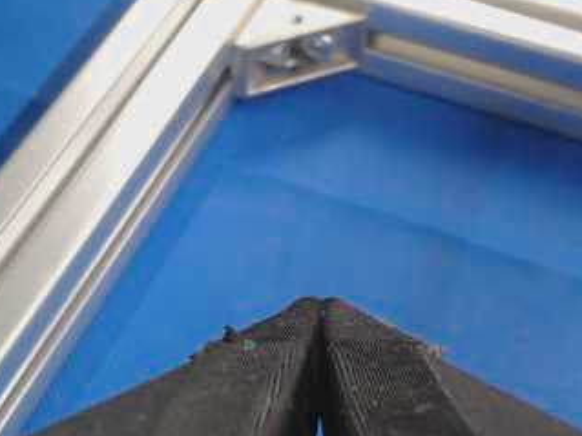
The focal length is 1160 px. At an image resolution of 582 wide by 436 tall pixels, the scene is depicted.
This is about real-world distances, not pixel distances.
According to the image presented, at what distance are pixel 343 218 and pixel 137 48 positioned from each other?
2.86 inches

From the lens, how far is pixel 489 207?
1.002 feet

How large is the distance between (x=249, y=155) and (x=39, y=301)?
83 millimetres

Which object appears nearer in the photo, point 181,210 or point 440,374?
point 440,374

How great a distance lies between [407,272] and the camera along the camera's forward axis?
0.948 ft

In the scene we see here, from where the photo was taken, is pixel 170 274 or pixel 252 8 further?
pixel 252 8

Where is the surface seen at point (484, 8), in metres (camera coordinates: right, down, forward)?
(0.053, -0.057, 0.320)

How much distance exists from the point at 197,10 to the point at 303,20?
30 millimetres

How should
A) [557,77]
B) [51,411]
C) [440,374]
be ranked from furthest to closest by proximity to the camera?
[557,77] → [51,411] → [440,374]

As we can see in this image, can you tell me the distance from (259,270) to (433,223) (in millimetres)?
48

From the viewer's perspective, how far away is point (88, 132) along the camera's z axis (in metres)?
0.296

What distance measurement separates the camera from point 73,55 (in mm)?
341

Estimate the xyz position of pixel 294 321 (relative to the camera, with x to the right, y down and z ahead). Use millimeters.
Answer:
(0, 12, 136)

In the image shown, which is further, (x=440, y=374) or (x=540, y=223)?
(x=540, y=223)

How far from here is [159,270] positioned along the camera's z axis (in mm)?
287

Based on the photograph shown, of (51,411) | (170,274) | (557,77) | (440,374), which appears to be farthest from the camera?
(557,77)

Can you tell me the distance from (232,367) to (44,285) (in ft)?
0.515

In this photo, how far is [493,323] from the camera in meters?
0.279

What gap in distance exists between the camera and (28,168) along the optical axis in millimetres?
284

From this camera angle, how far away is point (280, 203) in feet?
0.996

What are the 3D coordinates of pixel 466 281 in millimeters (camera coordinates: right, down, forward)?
(43, 16, 288)

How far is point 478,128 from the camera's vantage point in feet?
1.068

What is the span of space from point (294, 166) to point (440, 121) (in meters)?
0.045
